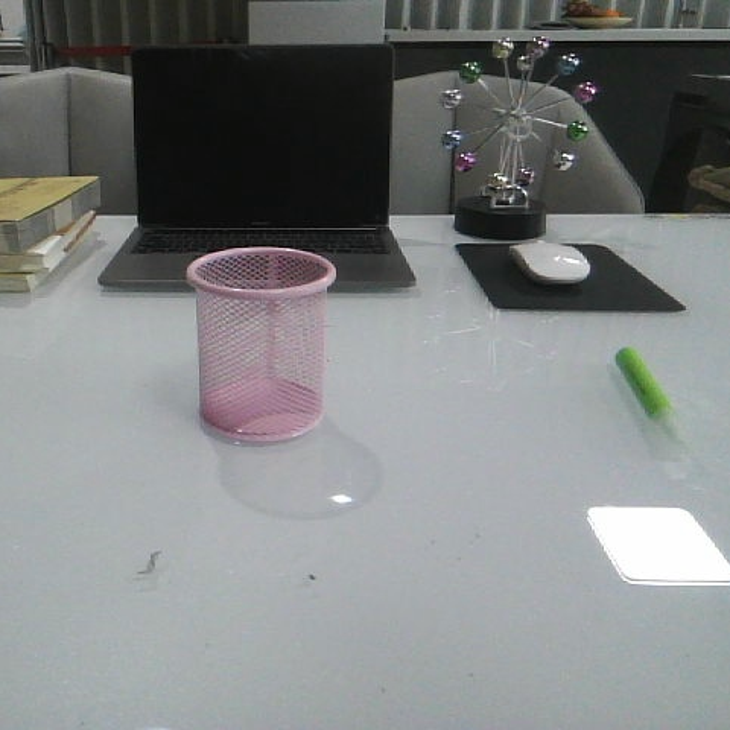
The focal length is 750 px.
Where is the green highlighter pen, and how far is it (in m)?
(657, 408), 0.461 m
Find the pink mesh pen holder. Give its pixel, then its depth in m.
(262, 311), 0.419 m
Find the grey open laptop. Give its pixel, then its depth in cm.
(291, 148), 87.2 cm
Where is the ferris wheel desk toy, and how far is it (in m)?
(495, 184), 0.883 m
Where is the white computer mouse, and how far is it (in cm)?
(548, 262), 70.7 cm
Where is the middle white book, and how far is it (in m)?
(41, 254), 0.715 m
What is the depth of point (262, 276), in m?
0.495
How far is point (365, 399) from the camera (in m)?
0.512
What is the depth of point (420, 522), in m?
0.387
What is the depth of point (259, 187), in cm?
88.7
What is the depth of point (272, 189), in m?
0.886
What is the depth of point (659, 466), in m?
0.433
